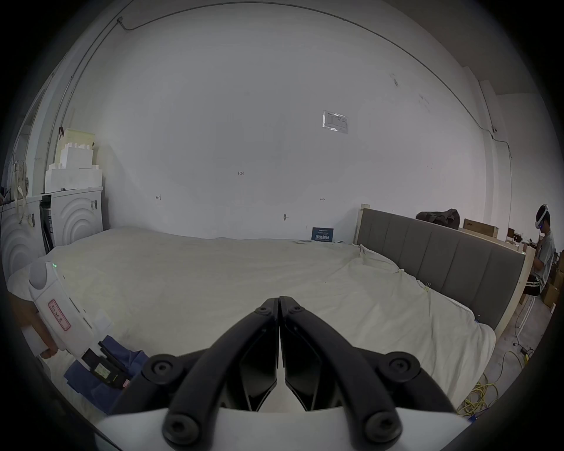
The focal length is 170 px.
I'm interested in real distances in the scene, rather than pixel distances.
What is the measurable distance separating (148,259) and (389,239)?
128.4cm

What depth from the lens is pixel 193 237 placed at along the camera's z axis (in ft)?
3.430

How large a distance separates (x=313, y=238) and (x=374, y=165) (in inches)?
32.60

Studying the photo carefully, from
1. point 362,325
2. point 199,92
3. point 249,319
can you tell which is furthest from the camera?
point 199,92

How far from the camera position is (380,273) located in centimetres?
71.4

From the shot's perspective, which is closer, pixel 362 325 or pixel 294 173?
pixel 362 325

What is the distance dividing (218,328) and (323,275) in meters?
0.483

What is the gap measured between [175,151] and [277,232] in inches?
38.52

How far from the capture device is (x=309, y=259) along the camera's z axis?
0.861m

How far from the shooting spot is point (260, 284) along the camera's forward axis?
0.590 meters

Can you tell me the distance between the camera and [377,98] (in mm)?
1095

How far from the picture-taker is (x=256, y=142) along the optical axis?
1070 mm

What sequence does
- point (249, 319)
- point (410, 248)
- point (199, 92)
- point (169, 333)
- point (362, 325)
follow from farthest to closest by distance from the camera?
point (199, 92), point (410, 248), point (362, 325), point (169, 333), point (249, 319)

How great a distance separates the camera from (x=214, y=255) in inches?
31.17

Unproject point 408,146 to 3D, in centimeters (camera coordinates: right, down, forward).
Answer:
(126.5, -80.1, 123.5)

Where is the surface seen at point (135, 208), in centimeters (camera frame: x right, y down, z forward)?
(-119.4, -14.6, 101.3)

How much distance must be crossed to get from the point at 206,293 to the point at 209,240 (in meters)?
0.602

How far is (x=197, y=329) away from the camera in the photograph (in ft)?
1.100

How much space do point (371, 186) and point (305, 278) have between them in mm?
1044

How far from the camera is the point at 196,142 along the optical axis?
1002mm

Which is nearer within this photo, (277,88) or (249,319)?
(249,319)

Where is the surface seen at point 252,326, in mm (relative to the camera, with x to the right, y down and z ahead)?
(-14, 48, 70)

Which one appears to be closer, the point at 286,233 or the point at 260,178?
the point at 260,178
